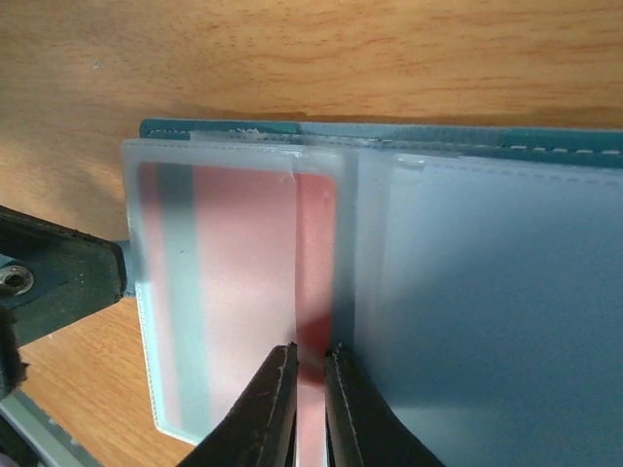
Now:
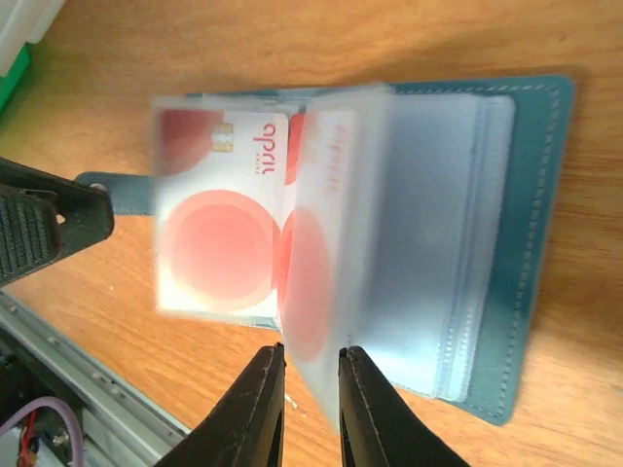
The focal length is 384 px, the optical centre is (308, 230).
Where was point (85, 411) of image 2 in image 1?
[40, 464]
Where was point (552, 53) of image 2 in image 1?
out of view
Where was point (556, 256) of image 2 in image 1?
out of view
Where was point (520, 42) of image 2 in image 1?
out of view
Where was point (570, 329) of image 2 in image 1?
out of view
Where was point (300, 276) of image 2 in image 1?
hidden
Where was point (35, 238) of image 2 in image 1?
moved
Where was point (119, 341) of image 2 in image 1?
[66, 398]
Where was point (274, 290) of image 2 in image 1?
hidden
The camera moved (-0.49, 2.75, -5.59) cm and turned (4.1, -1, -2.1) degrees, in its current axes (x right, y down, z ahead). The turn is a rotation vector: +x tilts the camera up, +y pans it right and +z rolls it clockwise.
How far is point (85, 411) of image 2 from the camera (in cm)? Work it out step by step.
In image 1: (40, 464)
Lens distortion: small
Without the rotation = (40, 464) rotated by (-4.1, 1, 2.1) degrees = (28, 490)
Shift in y = 490 - 411 = 79 px
Pixels from centre = 490 - 230 = 260 px
Depth = (focal length × move down - pixels from centre × move ahead) / shift = (384 × 2.75 - 260 × (-5.59)) / 79 = (1056 - (-1453.4)) / 79 = 2509.4 / 79 = 31.8 cm
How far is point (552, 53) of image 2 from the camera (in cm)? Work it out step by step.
In image 1: out of view, so can't triangulate
Estimated depth ≈ 10.3 cm
